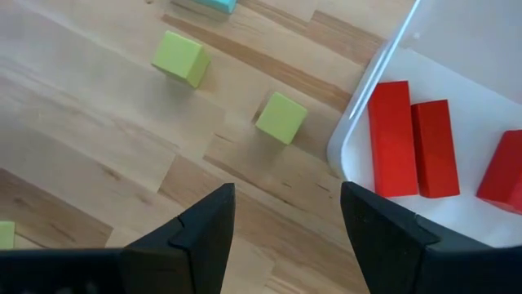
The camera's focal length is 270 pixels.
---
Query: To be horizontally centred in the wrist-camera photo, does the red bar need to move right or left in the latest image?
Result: left
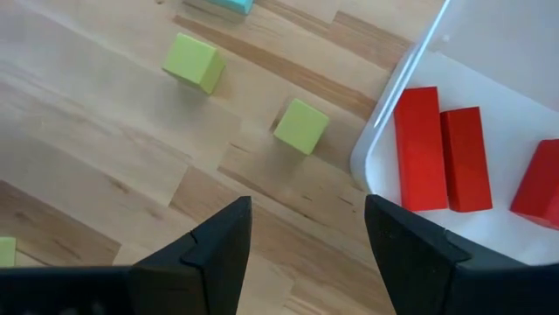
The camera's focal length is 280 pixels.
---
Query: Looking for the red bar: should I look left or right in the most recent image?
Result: right
